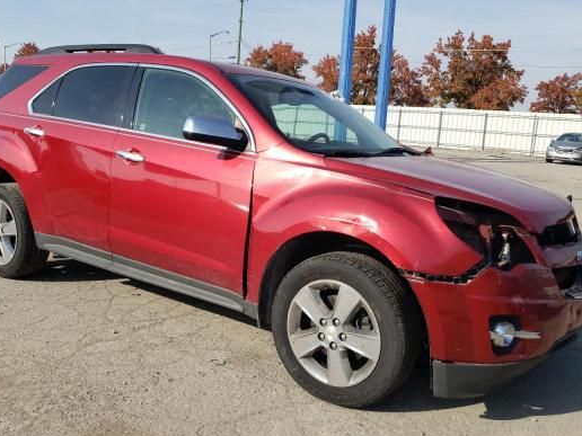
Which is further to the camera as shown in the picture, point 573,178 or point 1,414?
point 573,178

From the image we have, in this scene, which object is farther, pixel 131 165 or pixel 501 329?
pixel 131 165

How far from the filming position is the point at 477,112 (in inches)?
1483

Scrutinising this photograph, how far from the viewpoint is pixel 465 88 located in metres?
49.7

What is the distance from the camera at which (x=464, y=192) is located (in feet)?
9.51

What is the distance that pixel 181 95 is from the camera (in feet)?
12.5

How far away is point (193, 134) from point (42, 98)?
184 centimetres

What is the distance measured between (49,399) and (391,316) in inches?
67.5

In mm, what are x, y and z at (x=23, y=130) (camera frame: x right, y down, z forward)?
(-1999, -656, 4431)

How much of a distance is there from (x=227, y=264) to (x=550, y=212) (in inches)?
68.2

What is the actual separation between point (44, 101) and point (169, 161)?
4.90 feet

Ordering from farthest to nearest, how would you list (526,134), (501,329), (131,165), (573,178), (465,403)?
1. (526,134)
2. (573,178)
3. (131,165)
4. (465,403)
5. (501,329)

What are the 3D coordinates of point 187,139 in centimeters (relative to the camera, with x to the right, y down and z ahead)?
(-61, -46, 351)

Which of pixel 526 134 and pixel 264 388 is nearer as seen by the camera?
pixel 264 388

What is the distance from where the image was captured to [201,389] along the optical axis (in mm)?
3100

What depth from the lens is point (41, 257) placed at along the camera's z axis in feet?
15.4

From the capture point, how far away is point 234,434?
106 inches

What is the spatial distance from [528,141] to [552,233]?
3579 cm

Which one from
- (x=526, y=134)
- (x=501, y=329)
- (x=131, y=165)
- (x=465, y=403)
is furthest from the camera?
(x=526, y=134)

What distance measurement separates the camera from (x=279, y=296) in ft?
10.3

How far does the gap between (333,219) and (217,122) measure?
2.95 ft

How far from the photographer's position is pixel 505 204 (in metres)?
2.86

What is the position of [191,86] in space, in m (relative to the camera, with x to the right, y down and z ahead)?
(-0.63, -0.83, 3.77)
